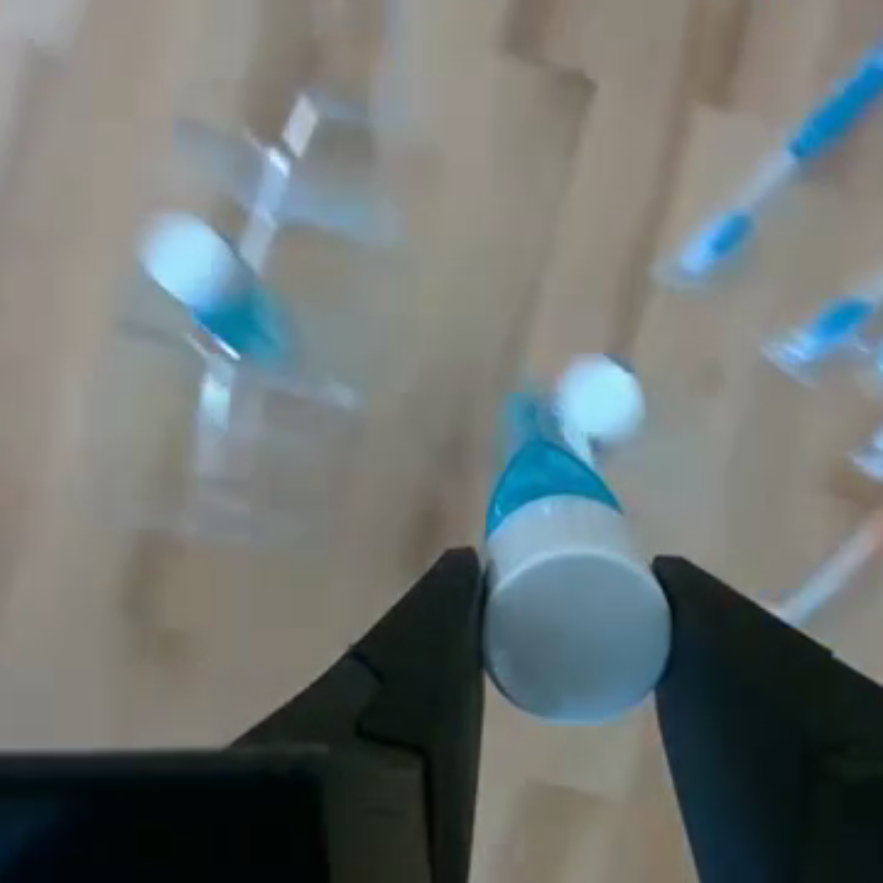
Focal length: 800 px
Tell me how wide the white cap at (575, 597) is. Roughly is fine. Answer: about 21 mm
